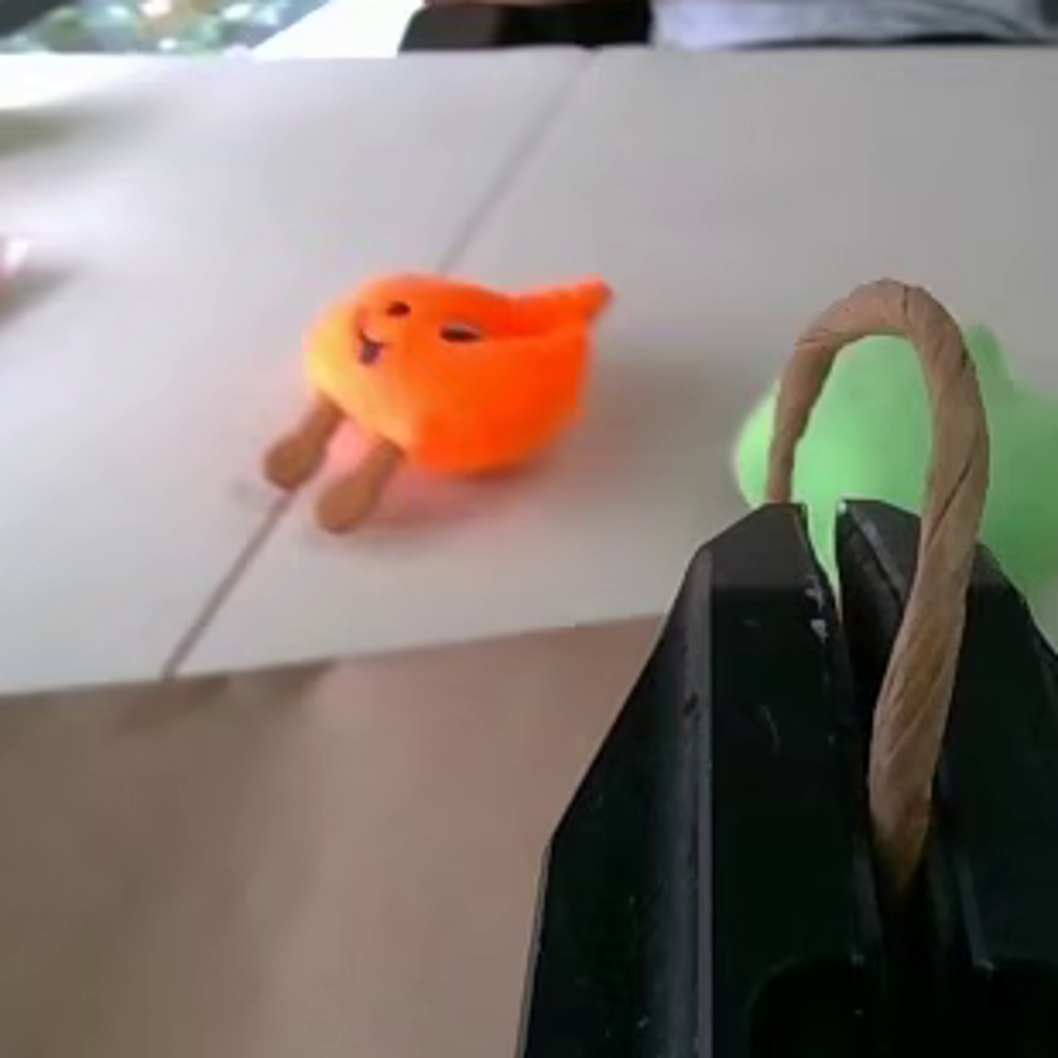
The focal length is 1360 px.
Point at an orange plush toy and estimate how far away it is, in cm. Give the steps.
Position in the image: (460, 378)
Edges: (284, 436), (596, 313)
Apparent span = sqrt((596 - 284)^2 + (436 - 313)^2) = 335 px
Actual span ≈ 10.3 cm
Distance from the camera = focal length * actual span / apparent span = 1360 * 10.3 / 335 = 41.8 cm
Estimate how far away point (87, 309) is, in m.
0.525
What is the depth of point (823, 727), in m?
0.066
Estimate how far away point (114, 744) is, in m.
0.322
